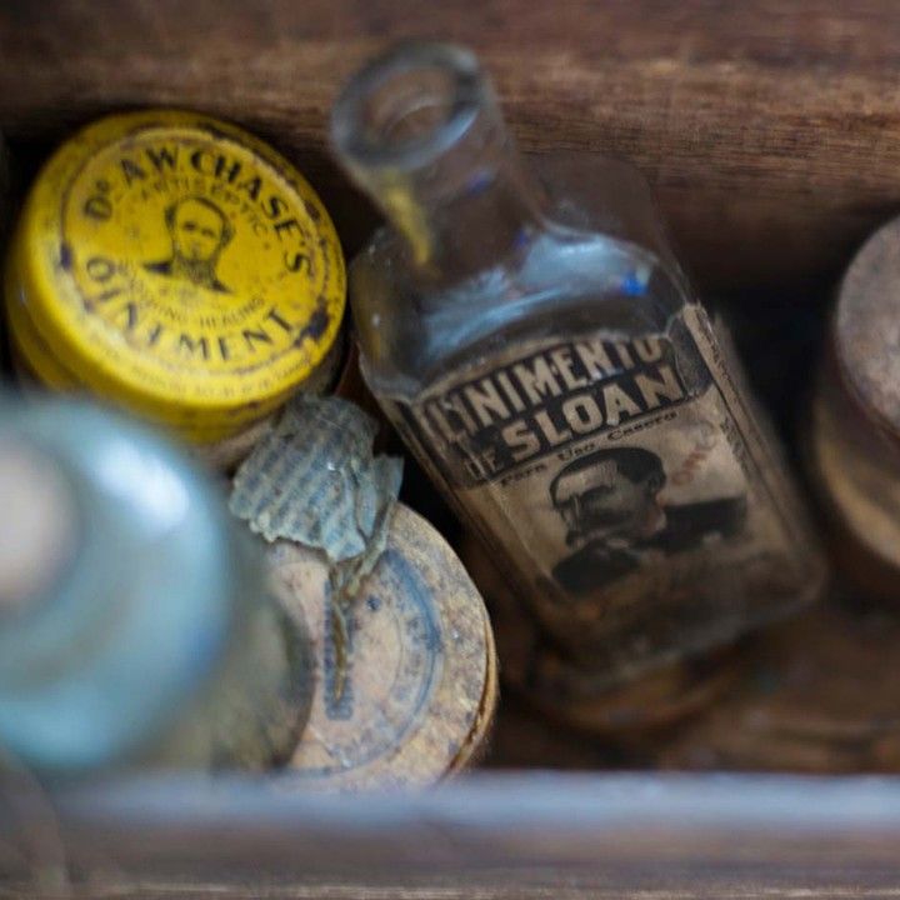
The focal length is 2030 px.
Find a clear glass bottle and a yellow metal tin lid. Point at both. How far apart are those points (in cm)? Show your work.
Clear glass bottle: at (561, 374), depth ≈ 36.5 cm
Yellow metal tin lid: at (176, 270), depth ≈ 36.5 cm
Offset in the image plane ≈ 7.2 cm
Depth offset = 36.5 - 36.5 = 0.0 cm
Total distance = sqrt(offset in the image plane^2 + depth offset^2) = sqrt(7.2^2 + 0.0^2) = 7.2 cm
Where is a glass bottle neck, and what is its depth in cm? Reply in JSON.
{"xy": [438, 159], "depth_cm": 32.5}
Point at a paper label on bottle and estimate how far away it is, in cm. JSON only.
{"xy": [621, 481], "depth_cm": 39.5}
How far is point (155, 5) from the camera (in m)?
0.373
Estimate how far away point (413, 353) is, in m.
0.362
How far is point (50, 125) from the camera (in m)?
0.391
